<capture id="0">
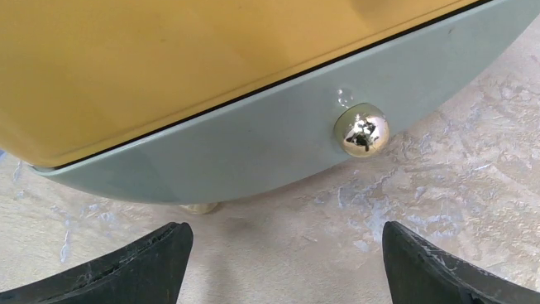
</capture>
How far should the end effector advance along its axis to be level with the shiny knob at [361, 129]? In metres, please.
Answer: 0.028 m
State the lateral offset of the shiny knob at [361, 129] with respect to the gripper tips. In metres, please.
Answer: 0.031 m to the right
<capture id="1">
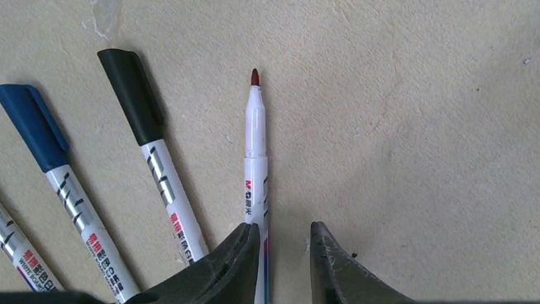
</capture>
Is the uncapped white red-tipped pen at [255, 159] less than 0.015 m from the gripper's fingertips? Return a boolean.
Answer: false
